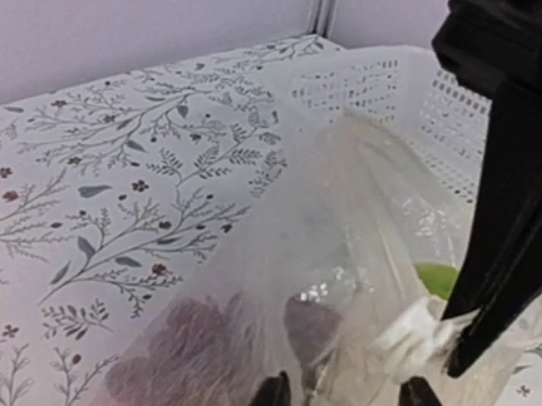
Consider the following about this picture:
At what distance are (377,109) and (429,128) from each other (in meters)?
0.08

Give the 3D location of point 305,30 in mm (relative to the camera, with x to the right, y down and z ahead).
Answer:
(62, -325, 916)

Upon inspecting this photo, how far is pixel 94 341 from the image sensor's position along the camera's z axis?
1.110 feet

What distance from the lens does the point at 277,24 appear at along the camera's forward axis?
848mm

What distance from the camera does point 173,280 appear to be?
0.39 metres

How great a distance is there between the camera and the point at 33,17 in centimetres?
54.2

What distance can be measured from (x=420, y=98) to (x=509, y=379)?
375 mm

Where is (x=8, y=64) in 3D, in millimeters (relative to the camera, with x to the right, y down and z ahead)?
(-326, -157, 551)

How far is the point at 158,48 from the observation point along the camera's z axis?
2.298ft

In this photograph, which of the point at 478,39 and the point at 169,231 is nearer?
the point at 478,39

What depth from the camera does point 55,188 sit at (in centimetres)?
46.0

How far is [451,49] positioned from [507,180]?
3.9cm

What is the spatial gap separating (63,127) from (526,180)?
0.53 metres

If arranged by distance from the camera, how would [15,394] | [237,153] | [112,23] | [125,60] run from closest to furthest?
[15,394] < [237,153] < [112,23] < [125,60]

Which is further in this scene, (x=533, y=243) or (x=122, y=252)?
(x=122, y=252)

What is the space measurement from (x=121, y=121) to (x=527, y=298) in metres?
0.52

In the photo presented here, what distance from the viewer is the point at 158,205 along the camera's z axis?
462 mm

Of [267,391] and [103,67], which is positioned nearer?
[267,391]

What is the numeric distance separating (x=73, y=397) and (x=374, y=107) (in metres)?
0.45

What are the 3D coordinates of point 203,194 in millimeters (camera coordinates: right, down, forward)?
(-65, -8, 484)

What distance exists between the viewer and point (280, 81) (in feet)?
1.57

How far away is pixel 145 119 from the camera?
0.58 meters

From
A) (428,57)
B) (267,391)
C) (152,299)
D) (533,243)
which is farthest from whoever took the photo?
(428,57)
